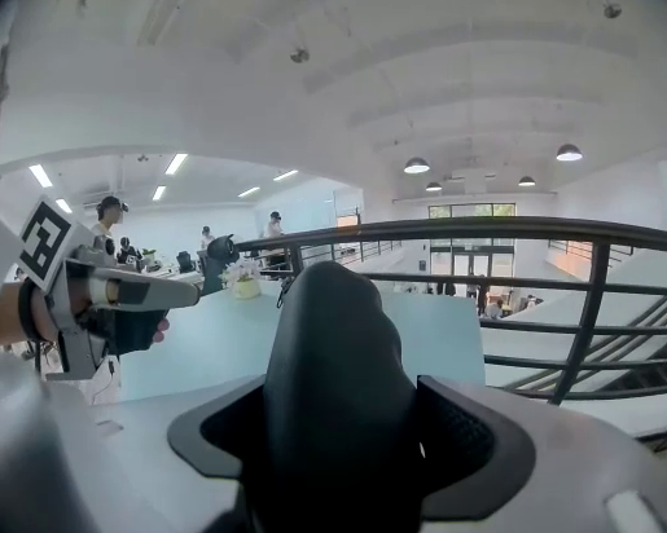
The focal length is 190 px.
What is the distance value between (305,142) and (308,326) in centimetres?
397.8

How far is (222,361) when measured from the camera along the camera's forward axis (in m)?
0.394

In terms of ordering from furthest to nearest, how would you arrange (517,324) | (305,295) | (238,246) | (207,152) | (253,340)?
(207,152) > (238,246) > (517,324) > (253,340) > (305,295)

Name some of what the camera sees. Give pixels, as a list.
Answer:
- dark metal railing (582, 233)

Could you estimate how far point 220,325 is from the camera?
59.7cm

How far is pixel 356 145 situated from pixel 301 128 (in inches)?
68.23

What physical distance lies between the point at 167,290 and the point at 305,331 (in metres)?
0.166

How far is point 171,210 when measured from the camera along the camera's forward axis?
492.6cm

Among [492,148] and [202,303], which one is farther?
[492,148]

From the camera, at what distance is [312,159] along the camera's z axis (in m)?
3.560

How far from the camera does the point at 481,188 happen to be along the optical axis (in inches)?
194.56

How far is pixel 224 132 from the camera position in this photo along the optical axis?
87.34 inches

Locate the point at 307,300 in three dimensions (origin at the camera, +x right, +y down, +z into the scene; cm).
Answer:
(-1.4, 1.8, 10.0)

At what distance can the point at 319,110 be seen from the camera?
3.216 m

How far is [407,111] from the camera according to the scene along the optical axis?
336.5 cm

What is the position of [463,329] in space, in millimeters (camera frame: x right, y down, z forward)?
(318, 152, 406)

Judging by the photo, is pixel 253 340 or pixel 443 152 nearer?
pixel 253 340

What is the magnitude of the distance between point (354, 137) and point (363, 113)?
696 mm
